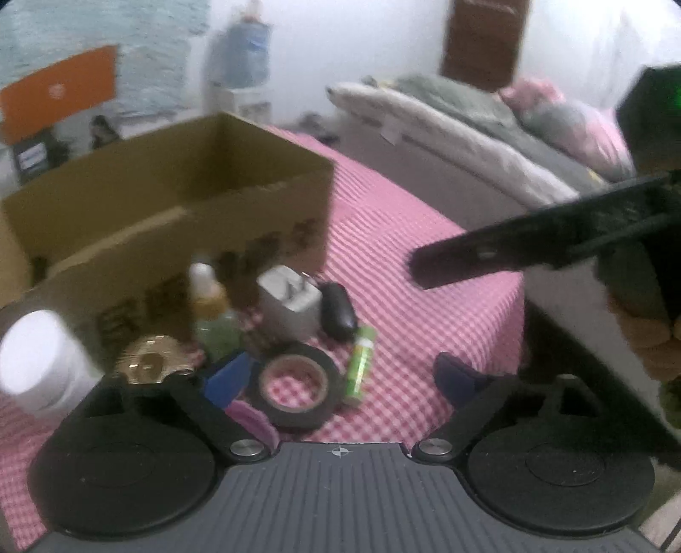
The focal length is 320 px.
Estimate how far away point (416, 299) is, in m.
0.29
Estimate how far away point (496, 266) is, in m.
0.13
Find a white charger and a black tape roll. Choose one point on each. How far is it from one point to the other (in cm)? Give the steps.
White charger: pixel (289, 300), depth ≈ 21.1 cm
Black tape roll: pixel (308, 360), depth ≈ 21.6 cm
Gap across the image ≈ 4.3 cm
Depth gap = 21.6 − 21.1 = 0.5 cm
Total distance = √(gap across the image² + depth gap²) = √(4.3² + 0.5²) = 4.3 cm
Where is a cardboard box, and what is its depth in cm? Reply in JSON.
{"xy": [117, 223], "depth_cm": 30.4}
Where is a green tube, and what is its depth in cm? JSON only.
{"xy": [360, 361], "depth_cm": 22.0}
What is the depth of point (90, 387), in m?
0.12
